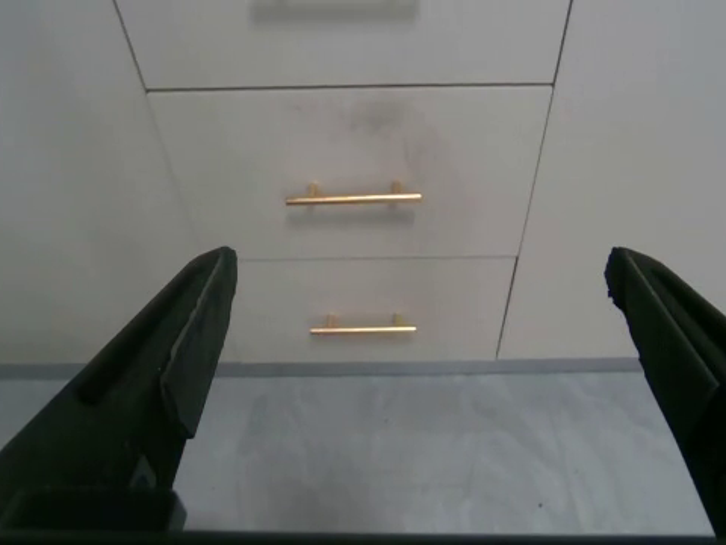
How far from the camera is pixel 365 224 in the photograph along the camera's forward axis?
0.57m

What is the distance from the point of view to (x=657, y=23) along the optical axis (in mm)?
417

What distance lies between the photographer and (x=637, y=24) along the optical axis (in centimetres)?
41.9

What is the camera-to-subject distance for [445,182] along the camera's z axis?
53.4 centimetres

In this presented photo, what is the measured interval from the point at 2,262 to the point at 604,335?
31.82 inches

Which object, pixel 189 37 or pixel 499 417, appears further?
pixel 499 417

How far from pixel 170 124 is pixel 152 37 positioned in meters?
0.08

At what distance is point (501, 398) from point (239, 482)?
395 millimetres

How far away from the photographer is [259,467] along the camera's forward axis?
2.298ft

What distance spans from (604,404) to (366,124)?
1.806 feet

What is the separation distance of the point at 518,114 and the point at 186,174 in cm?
34.5

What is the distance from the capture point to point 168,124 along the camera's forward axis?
1.603 feet

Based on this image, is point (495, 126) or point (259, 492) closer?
point (495, 126)

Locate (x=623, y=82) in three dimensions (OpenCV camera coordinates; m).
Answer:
(0.248, -0.181, 0.454)

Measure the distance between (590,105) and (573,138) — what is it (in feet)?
0.12

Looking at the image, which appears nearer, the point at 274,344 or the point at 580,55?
the point at 580,55

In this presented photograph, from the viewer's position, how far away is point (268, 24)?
42.4 centimetres

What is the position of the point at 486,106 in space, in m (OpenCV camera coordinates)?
(0.120, -0.161, 0.473)

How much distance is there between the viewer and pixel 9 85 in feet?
1.52

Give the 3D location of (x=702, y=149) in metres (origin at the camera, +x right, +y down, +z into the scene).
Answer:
(0.361, -0.131, 0.502)

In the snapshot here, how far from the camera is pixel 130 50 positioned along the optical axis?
44.1 cm
